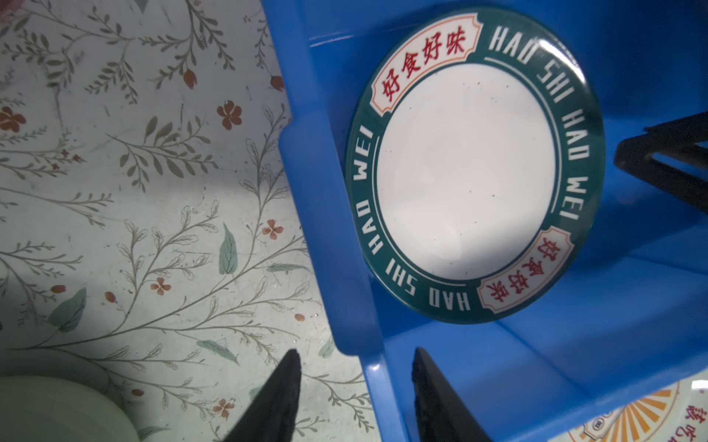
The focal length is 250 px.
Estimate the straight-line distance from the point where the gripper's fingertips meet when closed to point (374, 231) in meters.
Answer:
0.088

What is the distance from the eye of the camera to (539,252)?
19.7cm

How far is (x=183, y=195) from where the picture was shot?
0.173 metres

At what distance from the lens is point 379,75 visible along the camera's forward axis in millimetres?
148

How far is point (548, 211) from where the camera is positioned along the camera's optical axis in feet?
0.650

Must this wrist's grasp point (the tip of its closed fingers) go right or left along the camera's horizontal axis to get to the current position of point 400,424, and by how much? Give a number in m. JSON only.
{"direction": "right", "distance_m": 0.021}

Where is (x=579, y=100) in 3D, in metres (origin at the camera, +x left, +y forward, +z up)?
(-0.162, 0.179, 0.081)

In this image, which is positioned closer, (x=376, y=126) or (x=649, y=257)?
(x=376, y=126)

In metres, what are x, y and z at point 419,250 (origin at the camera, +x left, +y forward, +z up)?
(-0.049, 0.185, -0.020)

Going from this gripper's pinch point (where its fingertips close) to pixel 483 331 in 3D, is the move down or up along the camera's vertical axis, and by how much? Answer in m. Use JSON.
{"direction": "down", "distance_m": 0.026}

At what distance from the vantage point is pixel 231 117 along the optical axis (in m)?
0.171

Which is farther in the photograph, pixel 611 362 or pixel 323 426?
pixel 323 426

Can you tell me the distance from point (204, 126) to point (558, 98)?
252 millimetres

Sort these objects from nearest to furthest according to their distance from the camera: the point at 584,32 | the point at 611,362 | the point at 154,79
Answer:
the point at 611,362 < the point at 154,79 < the point at 584,32

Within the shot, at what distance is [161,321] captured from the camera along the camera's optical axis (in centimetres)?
18.2

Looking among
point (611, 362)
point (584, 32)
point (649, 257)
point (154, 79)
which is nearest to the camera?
point (611, 362)

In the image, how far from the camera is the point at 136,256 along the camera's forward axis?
17.4cm

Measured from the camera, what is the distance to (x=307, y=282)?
0.195 m

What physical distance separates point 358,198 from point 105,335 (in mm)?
204

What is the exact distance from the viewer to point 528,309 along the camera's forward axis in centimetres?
19.3

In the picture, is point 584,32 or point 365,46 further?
point 584,32

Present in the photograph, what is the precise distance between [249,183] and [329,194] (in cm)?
11.1

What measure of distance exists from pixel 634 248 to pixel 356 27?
0.997 ft

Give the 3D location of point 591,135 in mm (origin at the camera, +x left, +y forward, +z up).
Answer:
(-175, 183, 59)

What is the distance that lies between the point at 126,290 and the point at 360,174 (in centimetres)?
18.2

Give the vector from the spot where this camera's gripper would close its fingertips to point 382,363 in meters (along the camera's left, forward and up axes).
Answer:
(-0.013, 0.010, -0.005)

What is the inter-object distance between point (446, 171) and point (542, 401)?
0.138 metres
